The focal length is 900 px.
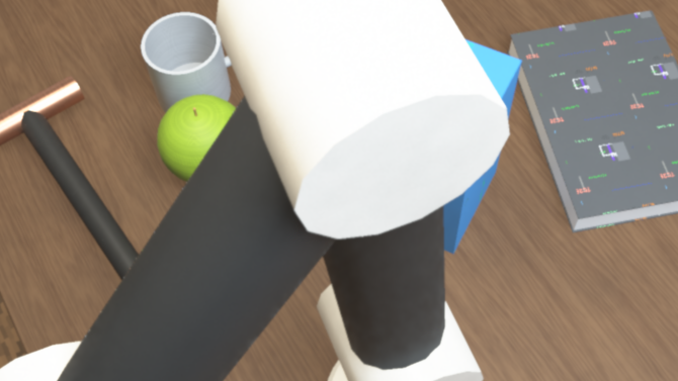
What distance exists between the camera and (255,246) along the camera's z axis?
34.1 cm

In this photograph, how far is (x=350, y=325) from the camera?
20.26 inches

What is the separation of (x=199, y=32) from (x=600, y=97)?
387 millimetres

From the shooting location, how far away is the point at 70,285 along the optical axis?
0.800m

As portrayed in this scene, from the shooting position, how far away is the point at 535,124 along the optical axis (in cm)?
87.2

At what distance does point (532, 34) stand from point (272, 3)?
2.049ft

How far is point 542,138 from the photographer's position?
2.812 ft

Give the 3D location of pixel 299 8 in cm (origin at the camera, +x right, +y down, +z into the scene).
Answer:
(-1.4, -6.2, 31.1)

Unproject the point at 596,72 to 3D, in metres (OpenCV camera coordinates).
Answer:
(0.246, -0.113, 0.871)

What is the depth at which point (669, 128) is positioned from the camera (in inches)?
32.91

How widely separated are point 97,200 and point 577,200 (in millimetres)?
430

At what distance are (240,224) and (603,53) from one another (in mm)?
635

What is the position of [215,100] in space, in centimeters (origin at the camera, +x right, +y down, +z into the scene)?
(-11.1, -8.1, 81.2)

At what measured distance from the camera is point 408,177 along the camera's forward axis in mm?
324

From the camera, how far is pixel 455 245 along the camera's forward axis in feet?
2.606

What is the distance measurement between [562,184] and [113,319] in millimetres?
538

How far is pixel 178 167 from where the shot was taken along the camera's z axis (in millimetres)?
803
